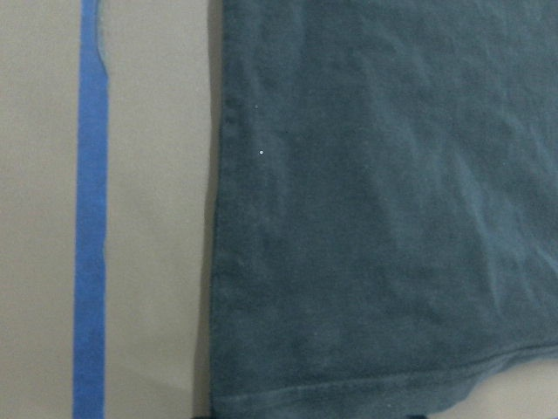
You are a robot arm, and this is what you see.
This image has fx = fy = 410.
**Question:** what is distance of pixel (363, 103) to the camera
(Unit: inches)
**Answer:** About 7 in

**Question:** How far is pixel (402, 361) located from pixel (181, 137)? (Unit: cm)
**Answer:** About 13 cm

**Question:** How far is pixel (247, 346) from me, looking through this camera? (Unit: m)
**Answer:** About 0.15 m

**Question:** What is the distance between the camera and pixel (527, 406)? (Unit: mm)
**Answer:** About 201 mm

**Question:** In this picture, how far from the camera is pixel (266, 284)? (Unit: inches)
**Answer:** About 6 in

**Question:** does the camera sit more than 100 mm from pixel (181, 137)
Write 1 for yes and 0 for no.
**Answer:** 1

